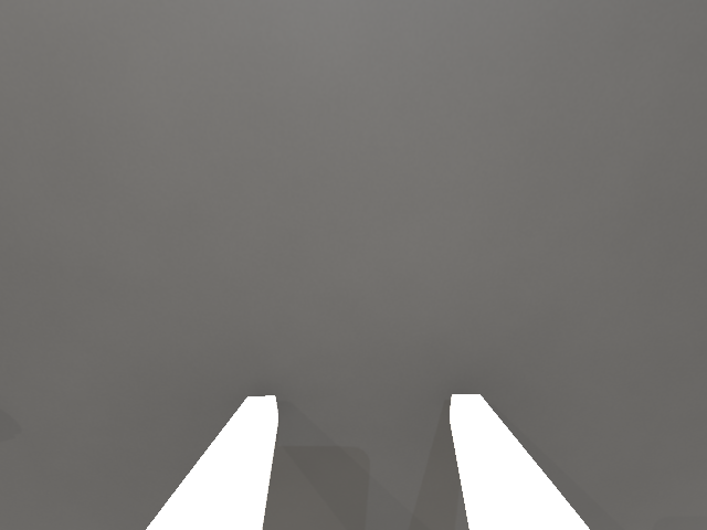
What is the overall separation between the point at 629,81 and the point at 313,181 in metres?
0.066

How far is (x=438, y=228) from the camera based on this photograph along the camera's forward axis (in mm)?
93

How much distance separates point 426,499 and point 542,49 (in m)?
0.127

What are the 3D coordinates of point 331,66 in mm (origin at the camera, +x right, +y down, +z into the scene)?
(-4, -38, 79)

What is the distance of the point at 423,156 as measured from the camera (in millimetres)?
86

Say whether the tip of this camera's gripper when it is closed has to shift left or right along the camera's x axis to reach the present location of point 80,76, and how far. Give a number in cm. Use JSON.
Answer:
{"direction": "left", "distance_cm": 5.5}

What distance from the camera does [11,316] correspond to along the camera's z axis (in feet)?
0.325

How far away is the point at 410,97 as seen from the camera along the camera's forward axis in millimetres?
81

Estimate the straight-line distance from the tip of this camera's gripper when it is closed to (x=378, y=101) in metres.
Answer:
0.075

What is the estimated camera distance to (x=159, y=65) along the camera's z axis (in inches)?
3.06

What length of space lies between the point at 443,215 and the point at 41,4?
3.36 inches

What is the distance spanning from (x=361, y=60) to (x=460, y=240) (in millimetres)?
43

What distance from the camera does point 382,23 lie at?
2.99 inches

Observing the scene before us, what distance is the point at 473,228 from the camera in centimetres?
9.3

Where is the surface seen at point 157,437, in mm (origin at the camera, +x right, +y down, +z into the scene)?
(-55, 49, 116)

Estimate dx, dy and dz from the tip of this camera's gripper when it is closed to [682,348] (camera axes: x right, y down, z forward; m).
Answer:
(0.084, -0.016, -0.002)

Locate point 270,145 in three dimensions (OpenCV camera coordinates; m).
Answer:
(-0.017, -0.024, 0.084)

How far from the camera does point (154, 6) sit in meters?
0.074

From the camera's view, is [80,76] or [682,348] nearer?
[80,76]

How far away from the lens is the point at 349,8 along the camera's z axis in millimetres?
75

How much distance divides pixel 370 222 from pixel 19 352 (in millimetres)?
94

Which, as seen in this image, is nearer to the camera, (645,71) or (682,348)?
(645,71)
